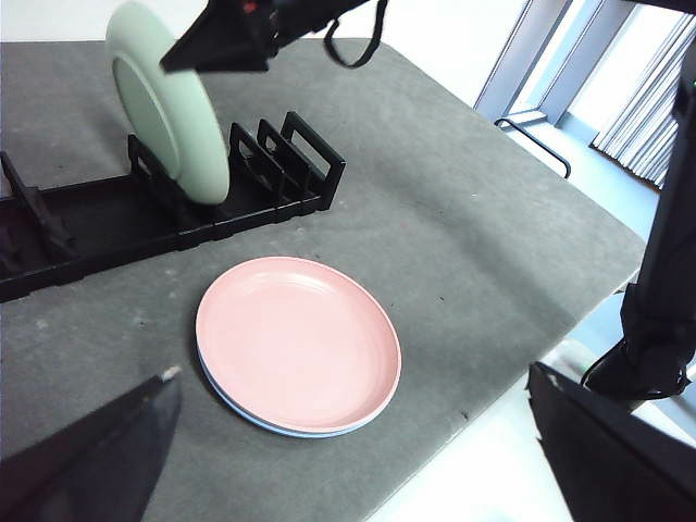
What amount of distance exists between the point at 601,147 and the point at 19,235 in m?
3.676

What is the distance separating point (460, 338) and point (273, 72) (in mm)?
612

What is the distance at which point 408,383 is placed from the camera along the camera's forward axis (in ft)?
1.696

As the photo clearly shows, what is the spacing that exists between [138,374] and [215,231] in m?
0.187

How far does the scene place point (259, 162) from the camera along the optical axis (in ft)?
2.042

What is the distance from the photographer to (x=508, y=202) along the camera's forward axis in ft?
2.811

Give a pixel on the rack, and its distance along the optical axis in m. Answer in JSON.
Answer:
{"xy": [164, 208], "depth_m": 0.551}

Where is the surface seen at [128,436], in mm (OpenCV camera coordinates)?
(-45, 35, 99)

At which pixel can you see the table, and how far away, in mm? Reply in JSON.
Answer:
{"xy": [457, 218], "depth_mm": 770}

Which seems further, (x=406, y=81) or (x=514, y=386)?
(x=406, y=81)

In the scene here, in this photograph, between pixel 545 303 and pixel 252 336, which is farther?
pixel 545 303

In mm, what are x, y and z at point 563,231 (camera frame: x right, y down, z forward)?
(357, -53, 853)

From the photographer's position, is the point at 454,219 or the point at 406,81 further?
the point at 406,81

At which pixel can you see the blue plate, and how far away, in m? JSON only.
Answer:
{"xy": [266, 422], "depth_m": 0.408}

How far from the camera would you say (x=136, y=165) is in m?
0.554

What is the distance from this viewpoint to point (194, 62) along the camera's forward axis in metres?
0.399

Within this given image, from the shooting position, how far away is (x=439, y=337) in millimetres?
577

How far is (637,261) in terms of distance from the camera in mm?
861

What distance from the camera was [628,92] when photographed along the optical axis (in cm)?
320.4

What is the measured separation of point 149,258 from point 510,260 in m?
0.496
